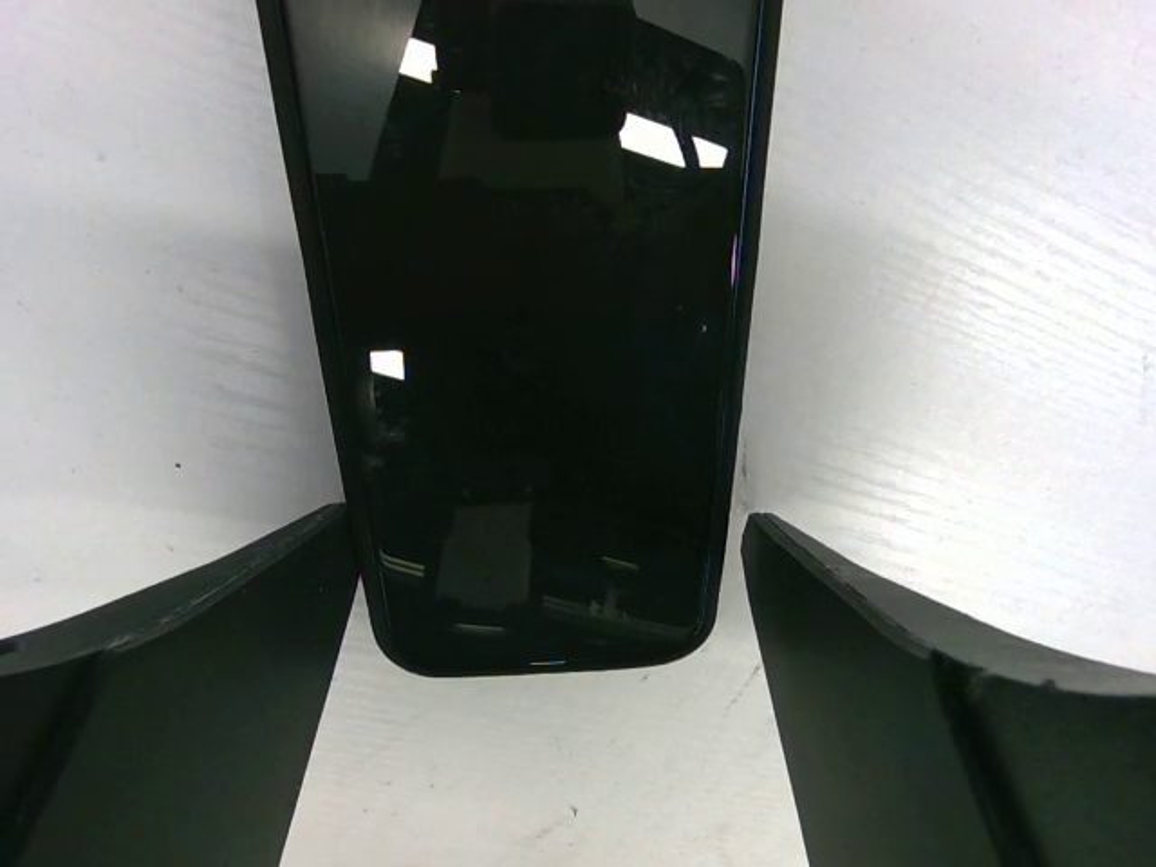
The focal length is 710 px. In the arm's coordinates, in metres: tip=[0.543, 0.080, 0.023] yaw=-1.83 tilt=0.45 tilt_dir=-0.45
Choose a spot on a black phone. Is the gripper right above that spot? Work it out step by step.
Black phone: pixel (533, 326)
Where the gripper would land: (550, 523)
Offset right in the picture ≈ -0.004 m
Offset up in the picture ≈ 0.045 m
Picture right, in the arm's axes = (cos(yaw), sin(yaw)) = (cos(-1.83), sin(-1.83)) = (-0.256, -0.967)
Picture up, in the arm's axes = (-sin(yaw), cos(yaw)) = (0.967, -0.256)
Move = offset right * picture right + offset up * picture up = -0.004 * (-0.256, -0.967) + 0.045 * (0.967, -0.256) = (0.045, -0.008) m
Goal = tip + move = (0.543, 0.080) + (0.045, -0.008) = (0.588, 0.072) m
Length of the move = sqrt(0.045^2 + (-0.008)^2) = 0.046 m
Lined up (within 0.02 m)? 0.046 >= 0.02, so no
